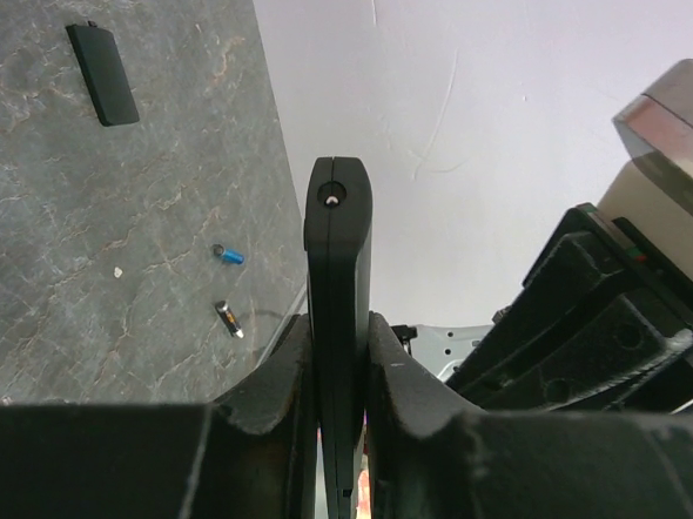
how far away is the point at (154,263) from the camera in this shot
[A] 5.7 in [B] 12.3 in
B

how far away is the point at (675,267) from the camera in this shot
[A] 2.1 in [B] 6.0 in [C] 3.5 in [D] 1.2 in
B

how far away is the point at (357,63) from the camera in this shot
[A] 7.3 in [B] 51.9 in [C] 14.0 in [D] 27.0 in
D

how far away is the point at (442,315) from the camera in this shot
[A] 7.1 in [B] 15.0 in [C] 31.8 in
C

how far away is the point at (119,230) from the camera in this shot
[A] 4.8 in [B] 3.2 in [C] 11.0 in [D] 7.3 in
C

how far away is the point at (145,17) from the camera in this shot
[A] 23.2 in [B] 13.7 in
B

